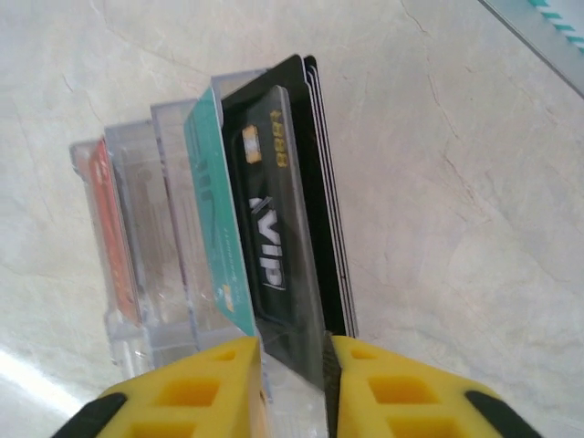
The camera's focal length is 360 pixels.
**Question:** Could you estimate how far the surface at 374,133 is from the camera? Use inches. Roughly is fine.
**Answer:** about 9 in

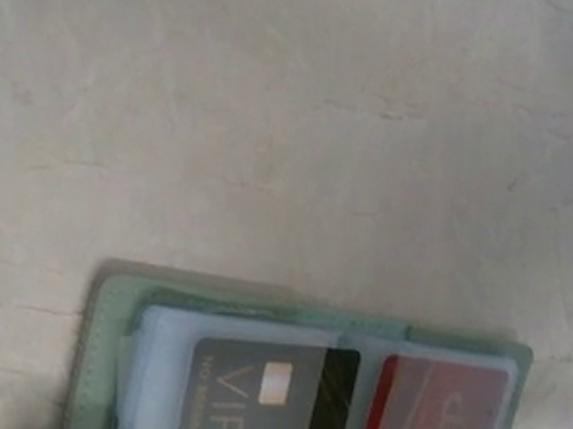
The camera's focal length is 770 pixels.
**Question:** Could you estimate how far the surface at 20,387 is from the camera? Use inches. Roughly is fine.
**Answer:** about 7 in

